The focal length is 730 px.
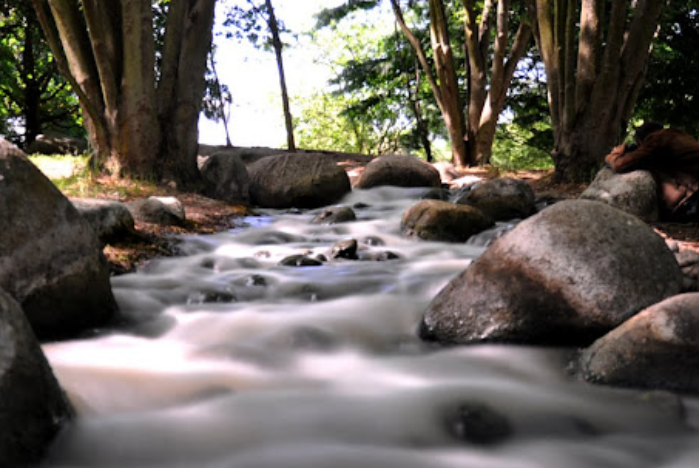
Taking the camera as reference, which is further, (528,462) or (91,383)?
(91,383)

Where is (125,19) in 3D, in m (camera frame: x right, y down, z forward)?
(-3.13, -3.00, 10.35)

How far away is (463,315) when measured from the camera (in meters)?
4.82

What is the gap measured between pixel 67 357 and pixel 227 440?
138 cm

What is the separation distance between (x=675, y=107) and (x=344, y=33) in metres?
20.2

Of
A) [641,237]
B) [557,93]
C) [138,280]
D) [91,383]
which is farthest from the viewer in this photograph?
[557,93]

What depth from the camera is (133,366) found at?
13.8 feet

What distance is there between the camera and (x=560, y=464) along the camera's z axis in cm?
313

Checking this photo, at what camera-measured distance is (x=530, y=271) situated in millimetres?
4671

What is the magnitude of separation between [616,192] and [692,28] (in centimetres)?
1303

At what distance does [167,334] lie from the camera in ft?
16.1

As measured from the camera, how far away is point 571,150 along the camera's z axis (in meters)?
10.4

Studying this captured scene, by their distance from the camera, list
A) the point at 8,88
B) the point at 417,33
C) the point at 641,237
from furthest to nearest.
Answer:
1. the point at 8,88
2. the point at 417,33
3. the point at 641,237

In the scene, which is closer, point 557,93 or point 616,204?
point 616,204

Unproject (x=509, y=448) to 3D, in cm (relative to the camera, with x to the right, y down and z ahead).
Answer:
(73, 98, 328)

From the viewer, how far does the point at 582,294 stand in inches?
178

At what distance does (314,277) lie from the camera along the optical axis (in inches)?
252

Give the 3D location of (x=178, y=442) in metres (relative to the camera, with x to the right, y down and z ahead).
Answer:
(-0.78, 0.95, 3.32)

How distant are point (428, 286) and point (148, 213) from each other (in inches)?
145

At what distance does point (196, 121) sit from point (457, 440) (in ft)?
28.2

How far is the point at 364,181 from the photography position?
521 inches

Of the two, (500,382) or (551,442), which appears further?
(500,382)

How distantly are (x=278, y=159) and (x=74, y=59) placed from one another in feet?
12.0
